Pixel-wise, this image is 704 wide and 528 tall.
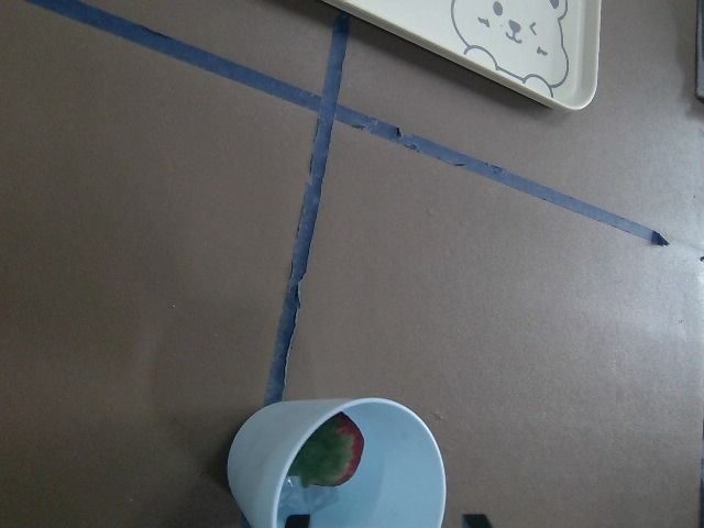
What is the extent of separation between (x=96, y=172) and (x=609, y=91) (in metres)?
0.388

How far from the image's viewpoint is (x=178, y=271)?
0.249 m

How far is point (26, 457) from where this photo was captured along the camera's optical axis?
0.214 metres

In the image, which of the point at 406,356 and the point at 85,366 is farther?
the point at 406,356

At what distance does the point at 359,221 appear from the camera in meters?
0.298

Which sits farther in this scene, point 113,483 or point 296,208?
point 296,208

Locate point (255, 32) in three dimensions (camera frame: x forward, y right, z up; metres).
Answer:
(0.278, -0.053, 0.127)

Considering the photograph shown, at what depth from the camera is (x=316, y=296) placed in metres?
0.282

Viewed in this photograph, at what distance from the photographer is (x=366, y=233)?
300mm

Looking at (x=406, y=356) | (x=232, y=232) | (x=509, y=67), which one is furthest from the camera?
(x=509, y=67)

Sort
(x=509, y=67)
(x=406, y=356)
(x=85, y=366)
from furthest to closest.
(x=509, y=67), (x=406, y=356), (x=85, y=366)

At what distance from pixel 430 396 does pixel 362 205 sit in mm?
123

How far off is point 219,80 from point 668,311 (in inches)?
15.58

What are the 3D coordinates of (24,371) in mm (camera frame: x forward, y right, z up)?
(216, -139, -44)

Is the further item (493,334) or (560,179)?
(560,179)

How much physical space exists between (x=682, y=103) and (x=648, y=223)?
131 millimetres

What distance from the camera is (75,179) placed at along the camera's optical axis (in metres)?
0.232

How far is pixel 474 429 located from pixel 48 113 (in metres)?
0.290

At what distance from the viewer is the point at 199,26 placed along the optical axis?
10.37 inches

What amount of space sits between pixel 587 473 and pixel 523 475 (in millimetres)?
64

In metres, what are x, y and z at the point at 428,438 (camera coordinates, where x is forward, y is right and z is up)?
(0.216, 0.032, -0.072)

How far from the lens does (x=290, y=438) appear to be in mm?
195

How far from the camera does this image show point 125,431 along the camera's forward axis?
0.232 meters
